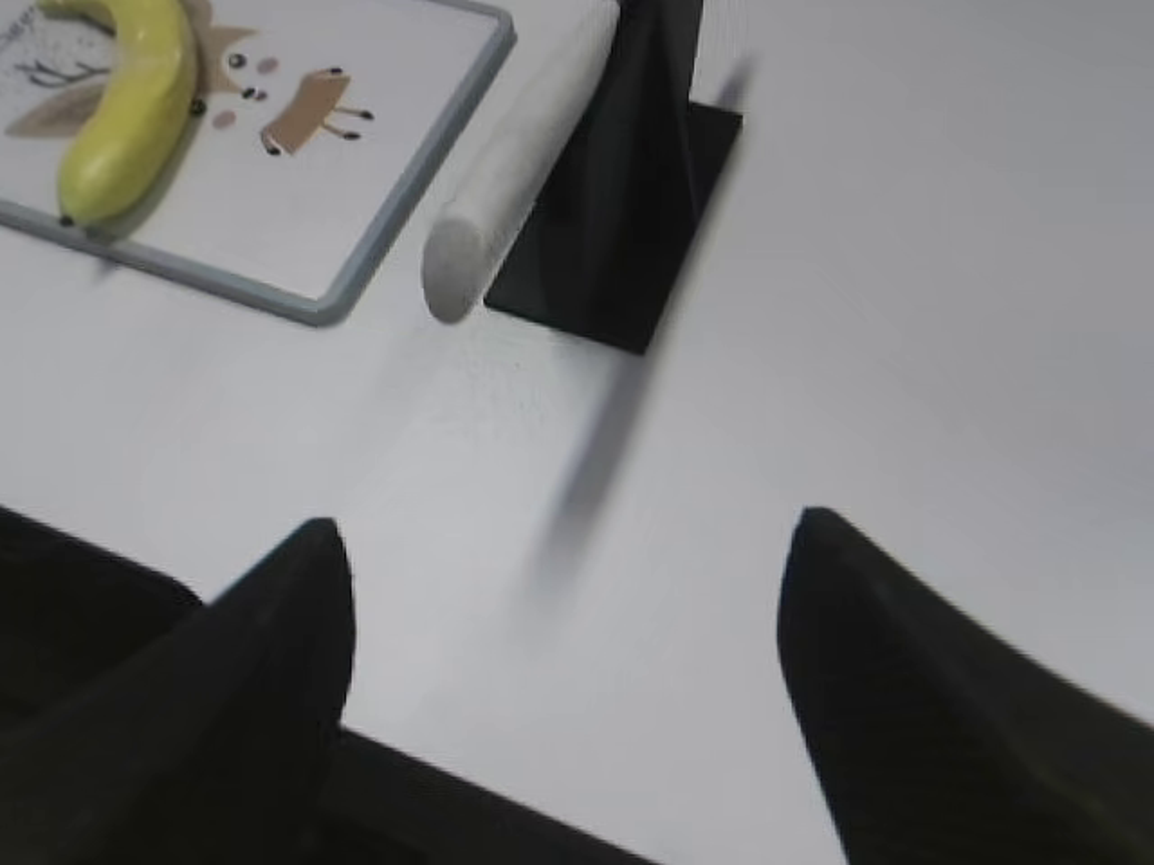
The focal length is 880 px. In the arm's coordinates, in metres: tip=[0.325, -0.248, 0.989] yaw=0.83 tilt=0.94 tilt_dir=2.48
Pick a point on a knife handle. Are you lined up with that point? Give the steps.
Knife handle: pixel (514, 172)
Where the gripper would land, going straight down: (630, 772)
Error right in the picture ≈ -0.020 m
Error up in the picture ≈ 0.140 m
Picture right, in the arm's axes = (cos(yaw), sin(yaw)) = (cos(0.83), sin(0.83)) = (0.675, 0.738)
Picture up, in the arm's axes = (-sin(yaw), cos(yaw)) = (-0.738, 0.675)
Move = error right × picture right + error up × picture up = -0.020 × (0.675, 0.738) + 0.140 × (-0.738, 0.675) = (-0.117, 0.080) m
Goal = tip + move = (0.325, -0.248) + (-0.117, 0.080) = (0.208, -0.168) m
Distance to move = √((-0.117)² + 0.080²) = 0.142 m
Lined up (within 0.02 m)? 0.142 ≥ 0.02, so no
